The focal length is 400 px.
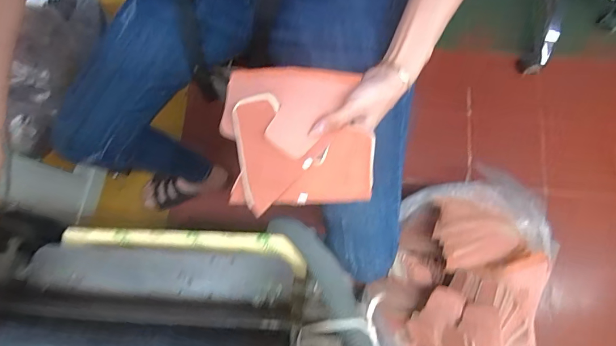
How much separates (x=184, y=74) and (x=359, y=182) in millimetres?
313

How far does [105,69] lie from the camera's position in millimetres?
571

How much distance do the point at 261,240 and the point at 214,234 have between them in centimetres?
6.6

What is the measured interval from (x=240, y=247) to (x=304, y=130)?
0.19m

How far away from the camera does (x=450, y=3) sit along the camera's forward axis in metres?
0.42

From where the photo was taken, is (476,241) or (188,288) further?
(476,241)

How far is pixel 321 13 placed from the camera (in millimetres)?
476

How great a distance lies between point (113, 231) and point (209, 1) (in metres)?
0.33

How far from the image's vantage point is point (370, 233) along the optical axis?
530 mm

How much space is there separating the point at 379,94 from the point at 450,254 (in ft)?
1.61

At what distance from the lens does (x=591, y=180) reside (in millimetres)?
1070

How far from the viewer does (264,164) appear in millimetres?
436

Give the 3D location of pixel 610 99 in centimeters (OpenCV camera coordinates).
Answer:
(88.8, -21.6, 116.5)

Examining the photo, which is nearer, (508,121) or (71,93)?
(71,93)

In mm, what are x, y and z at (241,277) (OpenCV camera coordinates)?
(-74, 117, 446)

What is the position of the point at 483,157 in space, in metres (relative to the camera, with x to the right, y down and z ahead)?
(0.467, -0.040, 1.054)

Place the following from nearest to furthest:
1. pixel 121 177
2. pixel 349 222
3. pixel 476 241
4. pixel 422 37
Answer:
pixel 422 37
pixel 349 222
pixel 476 241
pixel 121 177

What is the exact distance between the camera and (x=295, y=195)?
0.44 metres

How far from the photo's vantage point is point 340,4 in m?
0.47

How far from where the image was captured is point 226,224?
41.28 inches

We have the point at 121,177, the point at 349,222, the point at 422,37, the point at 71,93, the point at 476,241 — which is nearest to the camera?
the point at 422,37

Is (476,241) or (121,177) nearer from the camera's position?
(476,241)

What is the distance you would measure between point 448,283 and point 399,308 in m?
0.12
